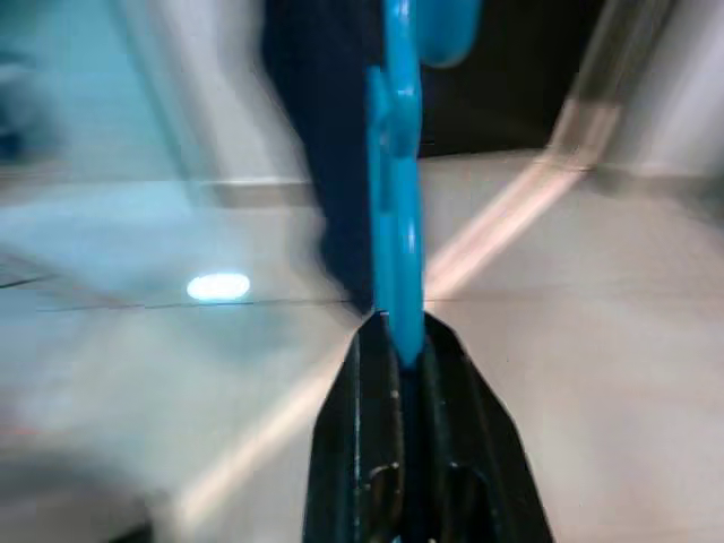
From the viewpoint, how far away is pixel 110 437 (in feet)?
2.88

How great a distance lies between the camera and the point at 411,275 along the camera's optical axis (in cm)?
8.5

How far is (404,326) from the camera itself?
82mm

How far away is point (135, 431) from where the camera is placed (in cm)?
88.3

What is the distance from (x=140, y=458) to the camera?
2.810ft

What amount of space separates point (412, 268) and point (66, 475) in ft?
3.30

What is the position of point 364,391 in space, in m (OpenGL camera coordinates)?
(0.001, -0.020, -0.071)

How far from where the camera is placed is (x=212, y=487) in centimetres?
83.5

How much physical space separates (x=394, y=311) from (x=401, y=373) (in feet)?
0.04

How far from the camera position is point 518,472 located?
0.07 metres

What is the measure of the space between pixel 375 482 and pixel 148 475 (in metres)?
0.95

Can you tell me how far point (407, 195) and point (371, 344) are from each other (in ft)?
0.10

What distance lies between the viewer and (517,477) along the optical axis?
0.07 metres

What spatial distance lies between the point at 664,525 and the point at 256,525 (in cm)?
72.3

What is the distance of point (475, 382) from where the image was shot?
7.8cm

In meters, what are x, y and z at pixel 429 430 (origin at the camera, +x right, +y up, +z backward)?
(0.010, -0.026, -0.070)

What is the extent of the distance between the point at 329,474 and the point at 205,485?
903 mm

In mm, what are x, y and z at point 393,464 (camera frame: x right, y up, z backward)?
(4, -28, -63)
